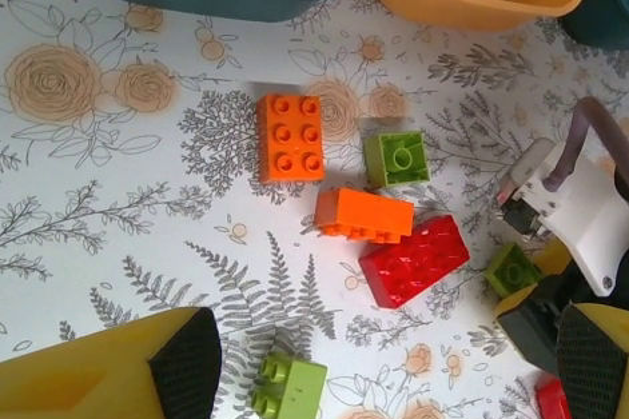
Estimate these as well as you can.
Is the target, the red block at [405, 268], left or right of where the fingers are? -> right
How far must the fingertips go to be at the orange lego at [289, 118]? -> approximately 0.206 meters
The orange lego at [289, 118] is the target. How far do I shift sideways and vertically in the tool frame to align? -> 0.052 meters left, 0.043 meters down
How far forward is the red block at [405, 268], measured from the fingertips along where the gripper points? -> approximately 0.171 meters
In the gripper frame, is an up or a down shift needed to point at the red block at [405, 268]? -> down
